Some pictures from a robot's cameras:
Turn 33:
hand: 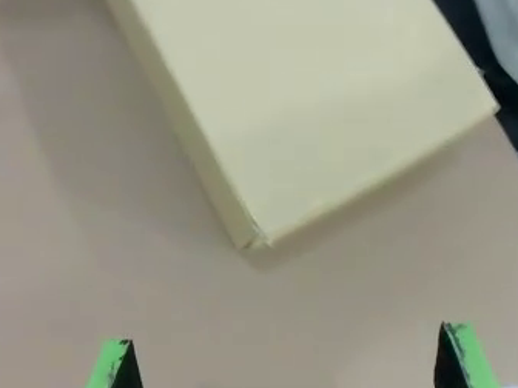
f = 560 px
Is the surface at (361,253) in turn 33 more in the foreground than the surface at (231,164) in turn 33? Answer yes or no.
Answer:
no
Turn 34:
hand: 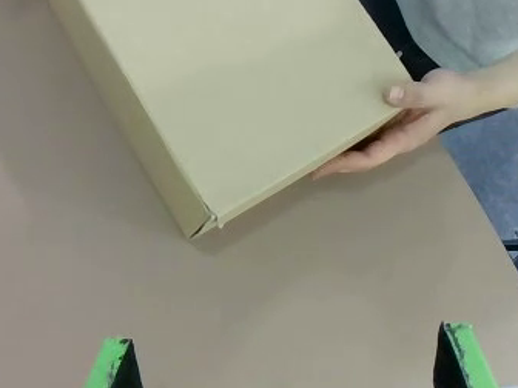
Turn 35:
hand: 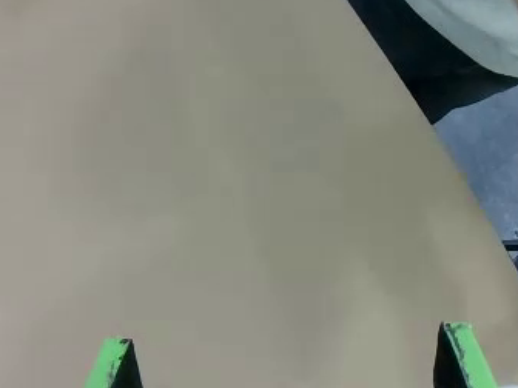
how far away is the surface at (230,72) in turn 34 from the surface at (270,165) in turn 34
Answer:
~7.8 cm
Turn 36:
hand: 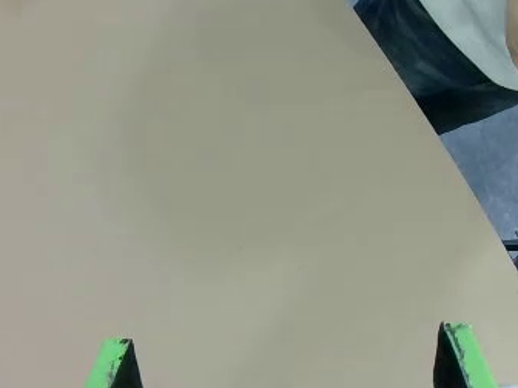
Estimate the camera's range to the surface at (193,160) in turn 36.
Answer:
~52.3 cm
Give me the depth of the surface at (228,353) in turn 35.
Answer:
~49.3 cm
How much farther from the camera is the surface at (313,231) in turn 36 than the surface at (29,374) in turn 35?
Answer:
9.4 cm
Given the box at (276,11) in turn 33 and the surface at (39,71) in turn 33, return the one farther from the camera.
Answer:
the surface at (39,71) in turn 33
